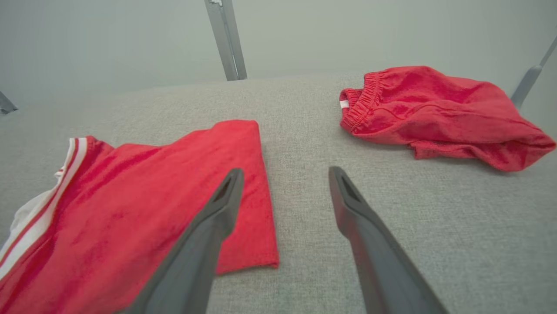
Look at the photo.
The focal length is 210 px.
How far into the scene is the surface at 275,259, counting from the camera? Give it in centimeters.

Roughly 16.6 cm.

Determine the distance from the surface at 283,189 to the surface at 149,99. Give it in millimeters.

Close to 323 mm.

